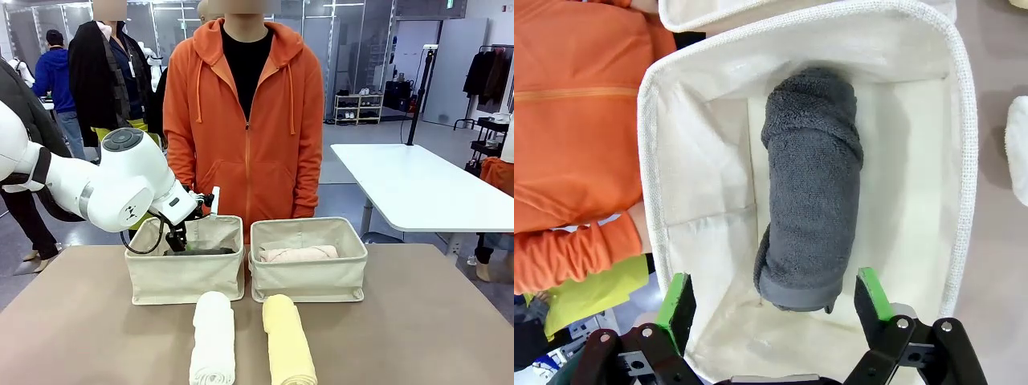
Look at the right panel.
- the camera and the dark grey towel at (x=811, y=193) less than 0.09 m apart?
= no
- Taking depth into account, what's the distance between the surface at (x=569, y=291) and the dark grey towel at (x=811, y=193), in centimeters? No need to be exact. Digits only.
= 135
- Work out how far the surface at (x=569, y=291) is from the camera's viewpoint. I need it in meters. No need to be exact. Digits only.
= 1.06
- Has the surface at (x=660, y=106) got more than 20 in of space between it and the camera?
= no
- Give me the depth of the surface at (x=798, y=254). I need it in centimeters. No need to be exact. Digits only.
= 21
